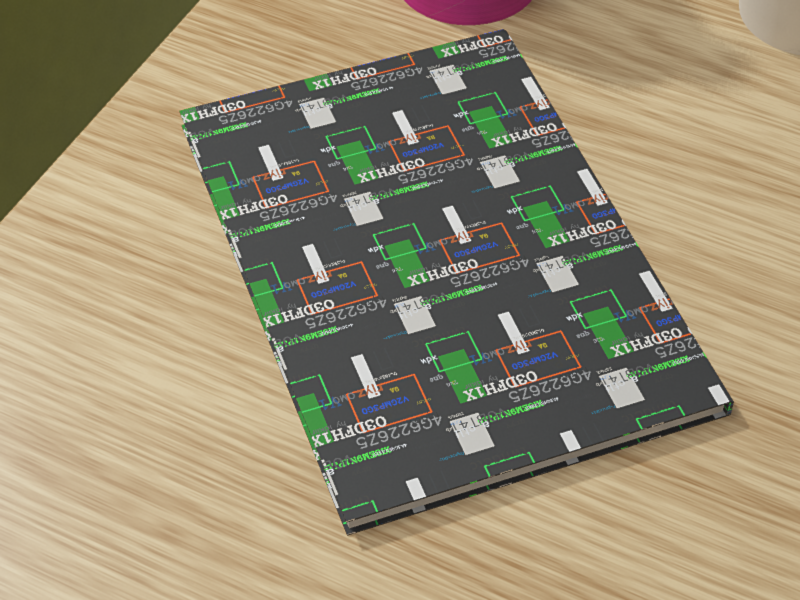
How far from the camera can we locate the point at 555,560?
577 millimetres

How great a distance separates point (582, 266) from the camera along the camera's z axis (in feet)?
2.133

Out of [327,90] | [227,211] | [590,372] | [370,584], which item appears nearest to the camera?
[370,584]

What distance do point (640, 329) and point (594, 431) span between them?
0.051m

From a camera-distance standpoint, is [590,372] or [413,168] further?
[413,168]

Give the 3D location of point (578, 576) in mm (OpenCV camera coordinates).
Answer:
(60, 93, 573)

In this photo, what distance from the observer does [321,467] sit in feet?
1.973

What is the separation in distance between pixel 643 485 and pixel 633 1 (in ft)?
0.856

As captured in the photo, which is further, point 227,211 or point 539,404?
point 227,211

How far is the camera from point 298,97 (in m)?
0.712

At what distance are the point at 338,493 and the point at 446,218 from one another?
0.441ft

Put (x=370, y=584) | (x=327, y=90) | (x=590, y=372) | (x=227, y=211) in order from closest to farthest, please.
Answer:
1. (x=370, y=584)
2. (x=590, y=372)
3. (x=227, y=211)
4. (x=327, y=90)

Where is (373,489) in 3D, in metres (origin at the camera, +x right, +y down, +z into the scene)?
(-0.009, 0.065, 0.585)

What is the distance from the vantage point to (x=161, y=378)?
62.9 centimetres

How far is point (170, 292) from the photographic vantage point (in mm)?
656

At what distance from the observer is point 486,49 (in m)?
0.730

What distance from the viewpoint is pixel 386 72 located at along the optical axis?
72.1 centimetres

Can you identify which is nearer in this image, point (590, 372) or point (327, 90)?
point (590, 372)

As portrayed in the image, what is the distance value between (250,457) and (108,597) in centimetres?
7.2

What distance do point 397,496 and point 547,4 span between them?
0.277 metres

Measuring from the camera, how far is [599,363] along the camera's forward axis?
0.620 m

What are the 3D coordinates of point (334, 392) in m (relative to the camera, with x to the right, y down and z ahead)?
(-0.024, 0.033, 0.612)

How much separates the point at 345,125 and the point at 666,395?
0.183 metres
